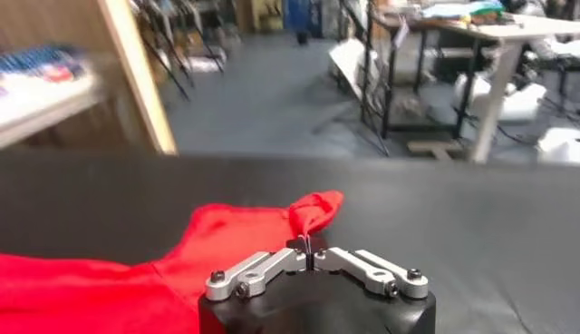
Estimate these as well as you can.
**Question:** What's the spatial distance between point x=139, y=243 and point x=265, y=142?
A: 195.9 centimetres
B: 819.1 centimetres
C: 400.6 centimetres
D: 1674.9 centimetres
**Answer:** A

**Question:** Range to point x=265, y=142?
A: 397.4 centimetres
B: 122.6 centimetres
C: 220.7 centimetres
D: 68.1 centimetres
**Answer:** C

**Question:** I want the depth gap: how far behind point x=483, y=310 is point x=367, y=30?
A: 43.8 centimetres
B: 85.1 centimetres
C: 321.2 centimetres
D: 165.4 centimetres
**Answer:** D

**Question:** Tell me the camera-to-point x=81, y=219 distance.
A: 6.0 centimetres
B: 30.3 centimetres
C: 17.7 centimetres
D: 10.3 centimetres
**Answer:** B

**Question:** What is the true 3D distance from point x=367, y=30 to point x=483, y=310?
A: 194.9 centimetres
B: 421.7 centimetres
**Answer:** A

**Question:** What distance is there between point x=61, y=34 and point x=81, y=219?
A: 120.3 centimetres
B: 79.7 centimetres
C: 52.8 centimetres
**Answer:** A

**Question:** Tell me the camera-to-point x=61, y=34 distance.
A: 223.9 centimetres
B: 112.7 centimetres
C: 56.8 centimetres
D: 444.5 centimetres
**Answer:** B

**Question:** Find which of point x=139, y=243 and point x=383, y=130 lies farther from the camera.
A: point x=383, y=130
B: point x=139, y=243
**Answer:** A

